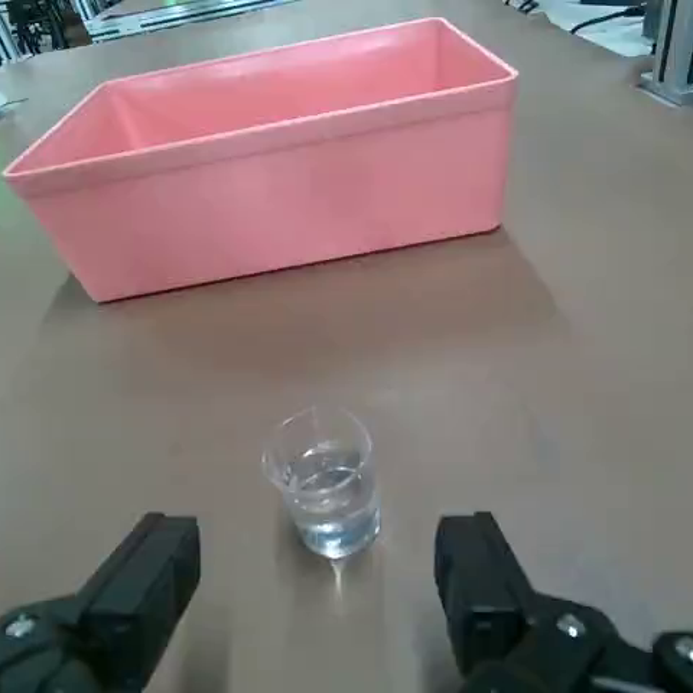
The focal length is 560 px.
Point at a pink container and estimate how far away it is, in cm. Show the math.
Pixel: (360, 143)
Opposite edges: (27, 204), (510, 115)
Apparent span = √((510 - 27)² + (204 - 115)²) = 491 px
True span ≈ 30.2 cm
Distance = focal length × true span / apparent span = 560 × 30.2 / 491 = 34.4 cm
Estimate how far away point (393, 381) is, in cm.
29.3
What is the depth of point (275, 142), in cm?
33.2
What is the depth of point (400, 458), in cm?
25.2
